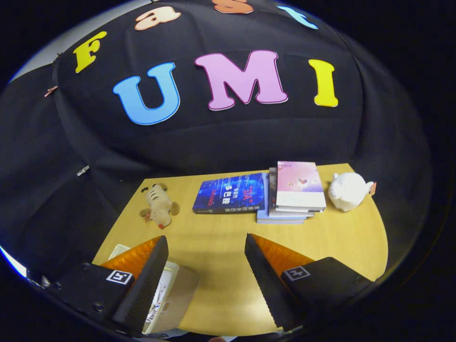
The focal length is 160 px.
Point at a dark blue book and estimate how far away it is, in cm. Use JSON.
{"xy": [230, 194], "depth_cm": 55.7}
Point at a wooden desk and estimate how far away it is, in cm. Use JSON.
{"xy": [226, 289], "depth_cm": 31.1}
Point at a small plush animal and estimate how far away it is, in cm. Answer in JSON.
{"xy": [159, 206], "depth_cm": 59.3}
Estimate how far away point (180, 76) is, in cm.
52.3
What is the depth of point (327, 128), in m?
0.55
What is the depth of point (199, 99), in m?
0.59
